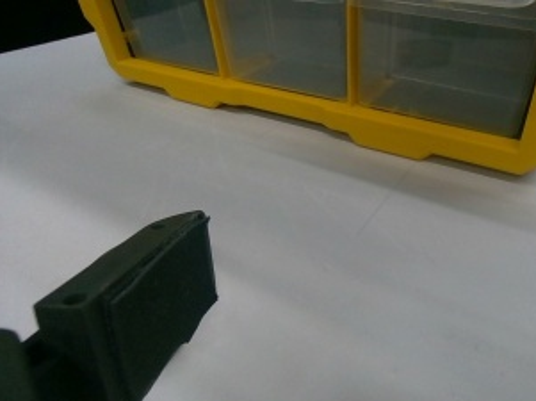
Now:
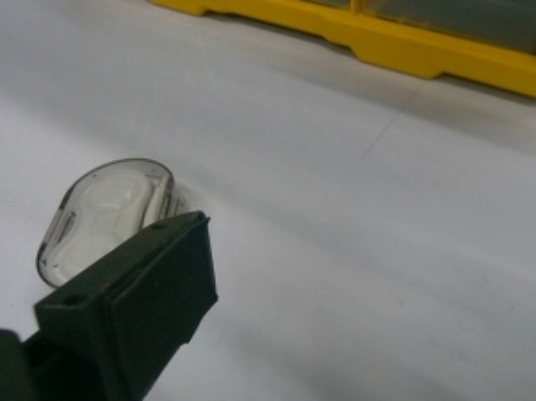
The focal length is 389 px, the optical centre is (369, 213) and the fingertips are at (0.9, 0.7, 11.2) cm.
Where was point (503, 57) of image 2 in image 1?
[484, 140]
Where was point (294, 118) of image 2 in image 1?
[297, 198]
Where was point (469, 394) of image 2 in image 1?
out of view
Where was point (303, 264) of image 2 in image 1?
[302, 334]
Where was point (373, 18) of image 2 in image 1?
[367, 109]
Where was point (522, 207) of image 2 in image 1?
[509, 276]
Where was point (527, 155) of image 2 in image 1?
[512, 228]
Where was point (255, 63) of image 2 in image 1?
[263, 149]
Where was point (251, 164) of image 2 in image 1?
[256, 240]
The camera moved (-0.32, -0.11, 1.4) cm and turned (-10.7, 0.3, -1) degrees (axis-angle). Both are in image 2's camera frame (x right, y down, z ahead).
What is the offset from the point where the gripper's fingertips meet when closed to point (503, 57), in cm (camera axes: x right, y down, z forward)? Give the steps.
Same point in image 1: (484, 140)
Lens distortion: small
Corrected for the turn = (484, 140) rotated by (10.7, -0.3, 1) degrees = (490, 63)
Shift in x = 490 - 503 = -13 px
Pixels from centre = 490 - 369 = 121 px
Depth = (focal length * move right - pixels from centre * move ahead) / shift = (389 * (-0.32) - 121 * 1.4) / (-13) = (-124.48 - 169.4) / (-13) = -293.88 / (-13) = 22.6 cm
Right of the camera = (x - centre x) * depth / focal length = (503 - 369) * 22.6 / 389 = 7.8 cm
Down from the camera = (y - centre y) * depth / focal length = (57 - 213) * 22.6 / 389 = -9.1 cm
From the fingertips = (right, down, depth) - fingertips = (7.8, -9.1, 22.6) - (0.9, 0.7, 11.2) = (6.9, -9.8, 11.4) cm
Between the fingers? no
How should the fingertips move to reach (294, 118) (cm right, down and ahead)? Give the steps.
Same point in image 1: (297, 198)
Lens distortion: small
Corrected for the turn = (297, 198) rotated by (10.7, -0.3, 1) degrees = (294, 122)
Shift in y = 122 - 118 = 4 px, too small to triangulate
Depth: about 21.5 cm
Right of the camera = (x - centre x) * depth / focal length = (294 - 369) * 21.5 / 389 = -4.1 cm
Down from the camera = (y - centre y) * depth / focal length = (118 - 213) * 21.5 / 389 = -5.3 cm
From the fingertips = (right, down, depth) - fingertips = (-4.1, -5.3, 21.5) - (0.9, 0.7, 11.2) = (-5.0, -6.0, 10.3) cm
Between the fingers? no
